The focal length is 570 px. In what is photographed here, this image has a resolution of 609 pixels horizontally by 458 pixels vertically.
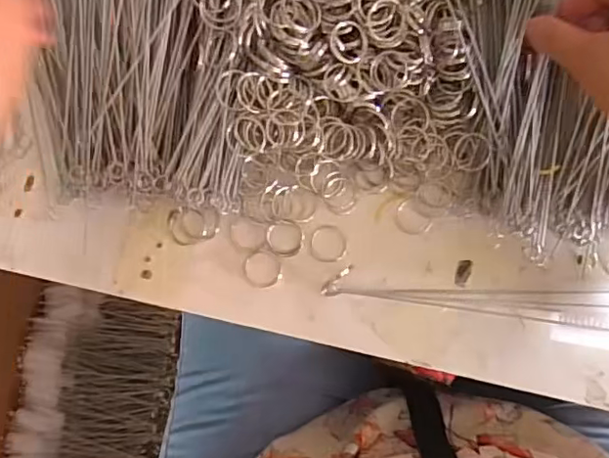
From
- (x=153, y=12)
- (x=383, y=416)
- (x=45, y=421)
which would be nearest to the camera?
(x=153, y=12)

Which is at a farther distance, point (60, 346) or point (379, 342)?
point (60, 346)

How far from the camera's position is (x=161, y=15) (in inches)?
14.21

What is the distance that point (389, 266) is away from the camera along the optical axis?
0.38m

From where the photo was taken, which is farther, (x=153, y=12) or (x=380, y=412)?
(x=380, y=412)

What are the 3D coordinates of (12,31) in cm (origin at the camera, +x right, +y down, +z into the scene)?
(-11.3, -7.6, 23.0)

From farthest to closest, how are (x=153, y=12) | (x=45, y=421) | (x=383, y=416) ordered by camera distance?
(x=45, y=421) > (x=383, y=416) > (x=153, y=12)

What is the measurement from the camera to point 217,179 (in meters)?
0.37

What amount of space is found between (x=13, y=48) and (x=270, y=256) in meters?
0.20

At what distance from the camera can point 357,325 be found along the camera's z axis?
0.38m

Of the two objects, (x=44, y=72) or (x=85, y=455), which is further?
(x=85, y=455)

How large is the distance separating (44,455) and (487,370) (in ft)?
2.47

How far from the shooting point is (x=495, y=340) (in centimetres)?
37.5

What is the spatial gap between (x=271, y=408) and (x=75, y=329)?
1.835 feet

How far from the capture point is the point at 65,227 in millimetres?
383

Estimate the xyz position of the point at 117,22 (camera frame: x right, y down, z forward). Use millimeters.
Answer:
(-115, -126, 362)

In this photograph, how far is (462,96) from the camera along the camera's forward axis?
1.219ft

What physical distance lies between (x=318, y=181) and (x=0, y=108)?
192mm

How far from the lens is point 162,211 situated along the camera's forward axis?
38.2cm

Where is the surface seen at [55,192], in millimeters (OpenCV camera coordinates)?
(-162, -24, 383)

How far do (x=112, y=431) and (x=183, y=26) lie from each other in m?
0.72

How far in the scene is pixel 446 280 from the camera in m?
0.38

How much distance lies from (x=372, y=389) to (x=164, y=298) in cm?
18.7
